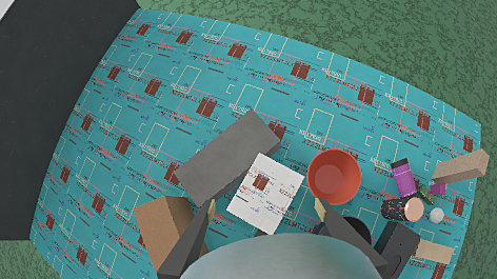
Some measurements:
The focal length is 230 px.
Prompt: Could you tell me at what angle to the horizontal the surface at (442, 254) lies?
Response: Around 0 degrees.

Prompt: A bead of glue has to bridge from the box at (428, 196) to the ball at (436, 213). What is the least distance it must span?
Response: Around 1.3 cm.

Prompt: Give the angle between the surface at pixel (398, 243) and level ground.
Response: Around 0 degrees.

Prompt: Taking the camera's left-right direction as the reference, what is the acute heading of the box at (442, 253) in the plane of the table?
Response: Around 23 degrees.

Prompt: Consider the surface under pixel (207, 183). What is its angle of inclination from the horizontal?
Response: Around 0 degrees.

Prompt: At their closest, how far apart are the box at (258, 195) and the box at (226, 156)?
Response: Around 1.6 cm.

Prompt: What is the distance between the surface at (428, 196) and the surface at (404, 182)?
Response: Around 9.9 cm.

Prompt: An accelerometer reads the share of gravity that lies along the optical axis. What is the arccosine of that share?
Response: Around 16 degrees.

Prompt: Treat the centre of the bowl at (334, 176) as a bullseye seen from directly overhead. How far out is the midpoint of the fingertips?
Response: Around 15.2 cm.

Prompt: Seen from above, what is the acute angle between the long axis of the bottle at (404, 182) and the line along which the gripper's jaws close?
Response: Around 77 degrees.

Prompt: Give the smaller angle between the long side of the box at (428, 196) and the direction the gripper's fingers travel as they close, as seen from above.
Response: Around 44 degrees.

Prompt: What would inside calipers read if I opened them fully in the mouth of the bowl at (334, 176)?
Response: Around 12.3 cm.

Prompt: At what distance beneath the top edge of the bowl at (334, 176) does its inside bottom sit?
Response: Around 6.1 cm.

